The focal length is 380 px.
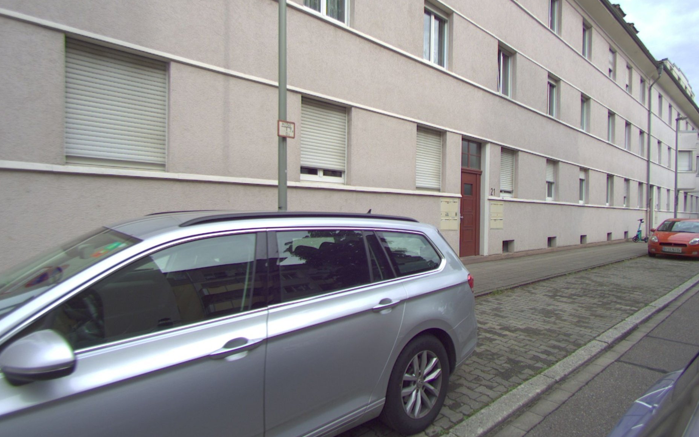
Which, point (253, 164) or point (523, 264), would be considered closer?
point (253, 164)

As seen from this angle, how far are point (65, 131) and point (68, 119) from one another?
278 mm

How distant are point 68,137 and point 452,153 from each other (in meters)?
7.96

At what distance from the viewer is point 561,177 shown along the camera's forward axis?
14389mm

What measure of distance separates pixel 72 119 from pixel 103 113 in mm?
354

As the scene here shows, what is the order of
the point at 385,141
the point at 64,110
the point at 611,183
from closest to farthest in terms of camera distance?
the point at 64,110 → the point at 385,141 → the point at 611,183

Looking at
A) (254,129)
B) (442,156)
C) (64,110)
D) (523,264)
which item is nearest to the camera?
(64,110)

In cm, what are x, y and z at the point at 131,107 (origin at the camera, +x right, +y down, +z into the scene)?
(-294, -144, 504)

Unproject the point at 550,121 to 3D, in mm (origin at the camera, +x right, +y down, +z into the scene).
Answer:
(7238, -3363, 13584)

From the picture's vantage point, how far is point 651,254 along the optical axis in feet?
48.4

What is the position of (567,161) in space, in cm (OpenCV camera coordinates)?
(850, -213, 1472)

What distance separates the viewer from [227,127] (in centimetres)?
576

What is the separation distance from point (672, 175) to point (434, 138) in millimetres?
28077

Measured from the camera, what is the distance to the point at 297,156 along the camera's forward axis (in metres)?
6.61

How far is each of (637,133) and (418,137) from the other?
19346 mm

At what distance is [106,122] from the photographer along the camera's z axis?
4877 mm

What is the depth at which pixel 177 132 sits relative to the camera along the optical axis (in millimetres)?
5322

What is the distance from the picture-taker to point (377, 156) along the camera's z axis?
7.93 metres

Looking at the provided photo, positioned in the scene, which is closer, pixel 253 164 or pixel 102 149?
pixel 102 149

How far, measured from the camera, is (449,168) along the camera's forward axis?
961cm

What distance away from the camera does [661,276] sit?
31.0 ft

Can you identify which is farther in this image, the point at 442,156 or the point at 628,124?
the point at 628,124

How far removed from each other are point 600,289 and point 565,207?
802 cm
